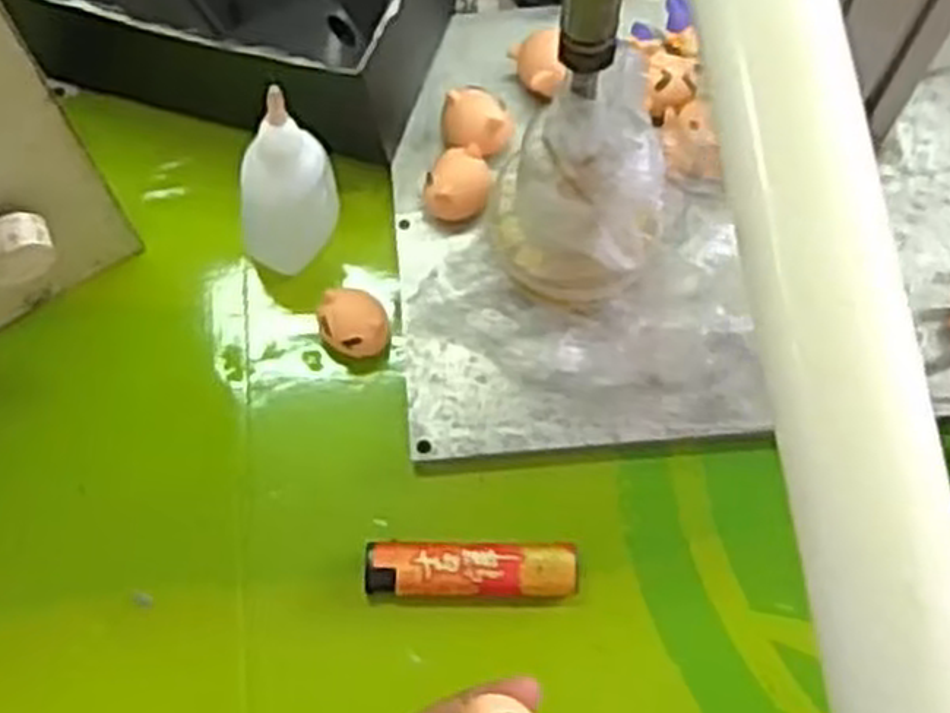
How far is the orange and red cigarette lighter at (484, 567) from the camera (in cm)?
43.3
